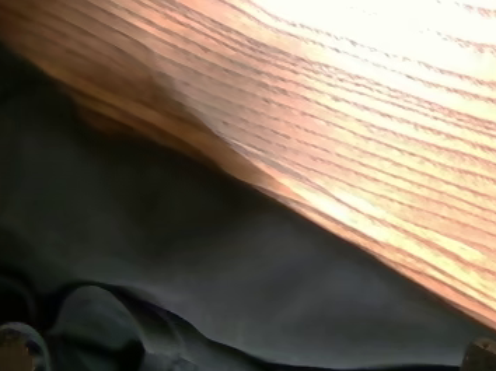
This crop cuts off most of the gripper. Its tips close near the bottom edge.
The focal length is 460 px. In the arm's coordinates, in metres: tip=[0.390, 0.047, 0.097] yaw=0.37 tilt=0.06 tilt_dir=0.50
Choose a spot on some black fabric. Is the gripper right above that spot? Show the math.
Black fabric: pixel (234, 333)
Where the gripper would land: (231, 166)
Offset right in the image ~ 0.001 m
Offset up in the image ~ -0.089 m
Image right, in the arm's axes = (cos(yaw), sin(yaw)) = (cos(0.37), sin(0.37)) = (0.932, 0.362)
Image up, in the arm's axes = (-sin(yaw), cos(yaw)) = (-0.362, 0.932)
Move = offset right * image right + offset up * image up = 0.001 * (0.932, 0.362) + (-0.089) * (-0.362, 0.932) = (0.033, -0.083) m
New position = tip + move = (0.390, 0.047) + (0.033, -0.083) = (0.423, -0.036) m
Distance to move = sqrt(0.033**2 + (-0.083)**2) = 0.089 m
Lined up (within 0.02 m)? 0.089 >= 0.02, so no
